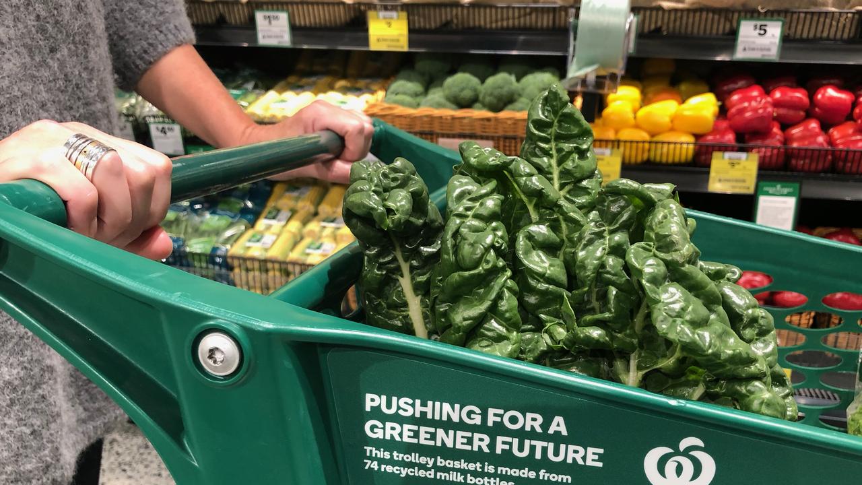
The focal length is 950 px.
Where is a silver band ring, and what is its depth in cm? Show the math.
Pixel: (85, 153)
Edge pixels: (67, 140), (98, 162)
Size in pixels = √((98 − 67)² + (162 − 140)²) = 38 px
Physical size ≈ 2.0 cm
Depth = focal length × physical size ÷ size in pixels = 950 × 2.0 ÷ 38 = 50.0 cm
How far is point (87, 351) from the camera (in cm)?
46.2
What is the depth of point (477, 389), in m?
0.444
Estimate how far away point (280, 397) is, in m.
0.439
